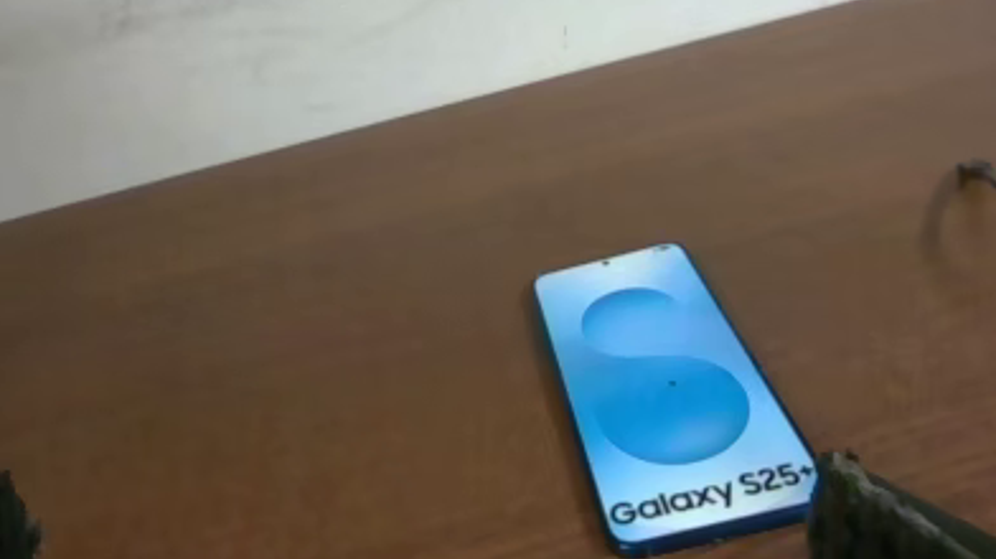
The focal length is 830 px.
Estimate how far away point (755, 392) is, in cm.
30.7
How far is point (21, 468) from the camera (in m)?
0.385
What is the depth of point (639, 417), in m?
0.311
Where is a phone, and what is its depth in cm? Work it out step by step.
Location: (694, 451)
Edge pixels: (576, 425), (761, 371)
Span in pixels = √((761 − 576)² + (425 − 371)²) = 193 px
Actual span ≈ 7.4 cm
Depth = focal length × actual span ÷ span in pixels = 830 × 7.4 ÷ 193 = 31.8 cm
